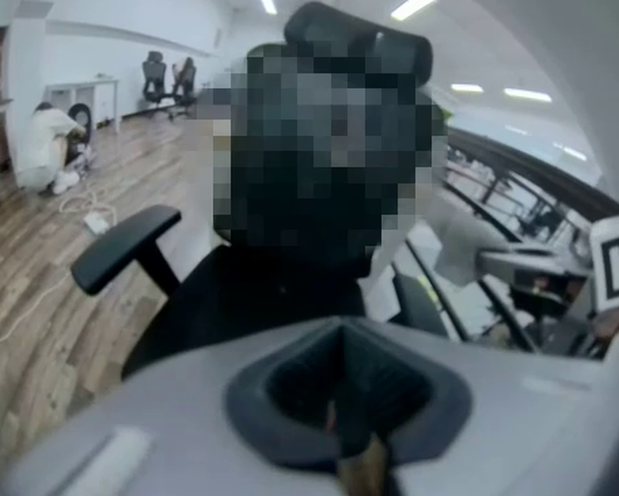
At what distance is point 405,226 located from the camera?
0.729m

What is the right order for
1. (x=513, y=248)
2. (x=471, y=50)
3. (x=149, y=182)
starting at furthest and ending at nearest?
(x=471, y=50) → (x=149, y=182) → (x=513, y=248)

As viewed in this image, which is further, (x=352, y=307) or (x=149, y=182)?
(x=149, y=182)

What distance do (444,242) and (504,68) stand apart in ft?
18.972

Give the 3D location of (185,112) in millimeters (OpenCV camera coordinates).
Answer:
(-2445, -2452, 3110)

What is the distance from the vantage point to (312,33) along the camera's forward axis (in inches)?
12.62

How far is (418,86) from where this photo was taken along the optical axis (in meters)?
0.341

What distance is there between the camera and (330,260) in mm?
582

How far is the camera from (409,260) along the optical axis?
3.689 feet

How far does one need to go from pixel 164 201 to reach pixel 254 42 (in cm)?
554.4

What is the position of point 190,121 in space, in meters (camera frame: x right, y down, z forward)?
(-2.245, -2.201, 3.086)

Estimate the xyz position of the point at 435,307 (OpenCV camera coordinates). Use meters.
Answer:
(0.247, 0.128, 0.363)

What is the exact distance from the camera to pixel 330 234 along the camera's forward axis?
0.529 m

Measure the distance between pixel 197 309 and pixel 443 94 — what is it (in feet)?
21.992

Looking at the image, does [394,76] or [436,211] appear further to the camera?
[394,76]

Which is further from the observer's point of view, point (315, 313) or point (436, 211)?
point (315, 313)

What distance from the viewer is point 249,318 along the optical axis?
1.539 feet

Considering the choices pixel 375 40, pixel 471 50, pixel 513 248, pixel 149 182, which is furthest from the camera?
pixel 471 50

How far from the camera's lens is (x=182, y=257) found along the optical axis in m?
1.065

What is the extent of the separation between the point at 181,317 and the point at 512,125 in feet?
21.602

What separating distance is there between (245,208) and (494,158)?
78.5 centimetres

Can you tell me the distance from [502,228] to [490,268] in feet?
1.609

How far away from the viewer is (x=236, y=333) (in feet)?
1.429
